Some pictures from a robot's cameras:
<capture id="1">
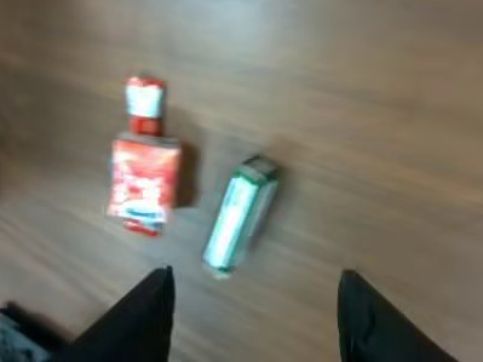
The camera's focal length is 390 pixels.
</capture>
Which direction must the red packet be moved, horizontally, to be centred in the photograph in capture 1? Right.
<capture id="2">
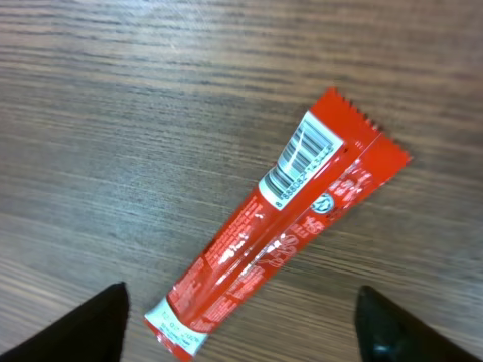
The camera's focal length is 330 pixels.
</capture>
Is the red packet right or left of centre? Right.
